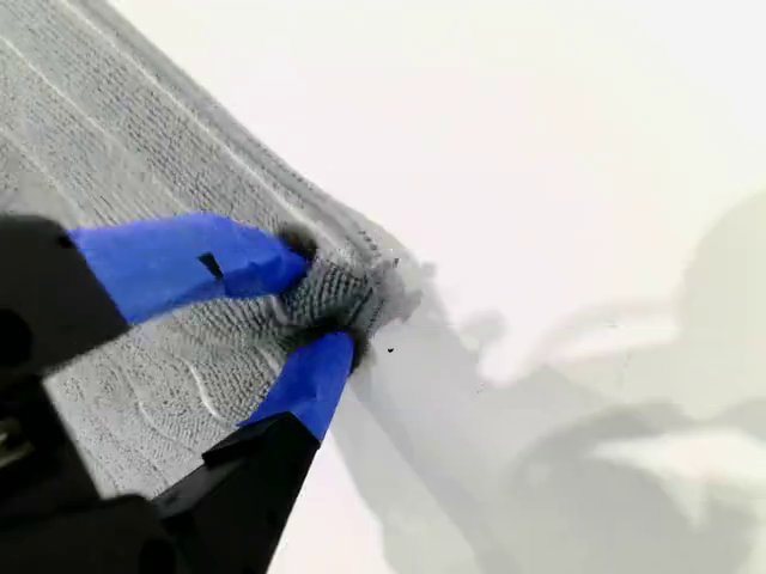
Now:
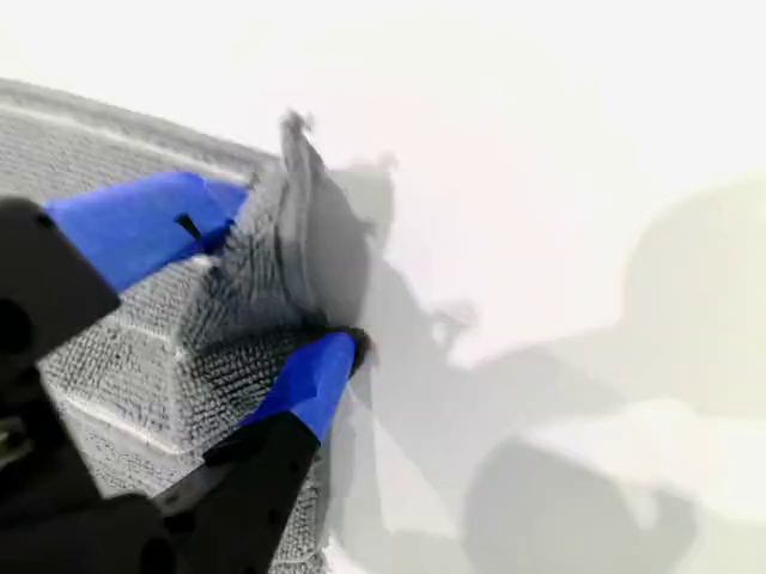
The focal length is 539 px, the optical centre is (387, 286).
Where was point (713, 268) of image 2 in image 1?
out of view
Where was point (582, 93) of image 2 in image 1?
out of view
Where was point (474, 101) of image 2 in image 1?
out of view
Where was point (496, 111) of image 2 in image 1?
out of view
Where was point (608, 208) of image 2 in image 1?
out of view
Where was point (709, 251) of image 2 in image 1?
out of view
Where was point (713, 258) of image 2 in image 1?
out of view
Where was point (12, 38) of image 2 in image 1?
out of view
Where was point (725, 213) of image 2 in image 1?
out of view
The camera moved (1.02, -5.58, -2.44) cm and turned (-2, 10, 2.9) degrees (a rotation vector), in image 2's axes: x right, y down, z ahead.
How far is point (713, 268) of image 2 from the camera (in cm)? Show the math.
Same point in image 1: out of view, so can't triangulate
Depth ~ 11.4 cm
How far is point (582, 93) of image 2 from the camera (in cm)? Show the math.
Same point in image 1: out of view, so can't triangulate
Depth ~ 10.9 cm
